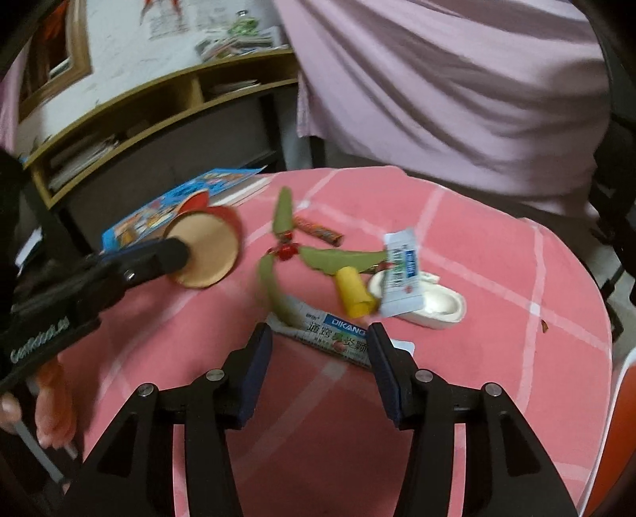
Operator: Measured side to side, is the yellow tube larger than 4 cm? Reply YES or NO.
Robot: NO
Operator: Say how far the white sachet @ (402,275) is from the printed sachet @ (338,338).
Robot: 5.1 cm
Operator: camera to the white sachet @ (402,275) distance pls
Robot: 13.2 cm
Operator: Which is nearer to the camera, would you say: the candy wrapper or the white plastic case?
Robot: The white plastic case
